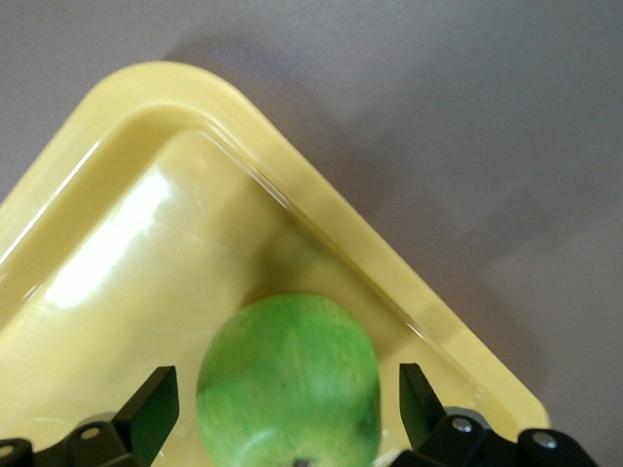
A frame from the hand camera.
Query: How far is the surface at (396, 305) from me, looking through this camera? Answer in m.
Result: 0.158 m
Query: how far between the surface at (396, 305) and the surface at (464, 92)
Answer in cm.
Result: 9.2 cm
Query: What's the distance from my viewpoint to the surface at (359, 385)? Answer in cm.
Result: 13.8 cm
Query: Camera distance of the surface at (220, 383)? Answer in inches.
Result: 5.4 in
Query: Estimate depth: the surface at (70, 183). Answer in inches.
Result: 5.0 in
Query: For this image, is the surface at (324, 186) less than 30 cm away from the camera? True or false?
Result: True
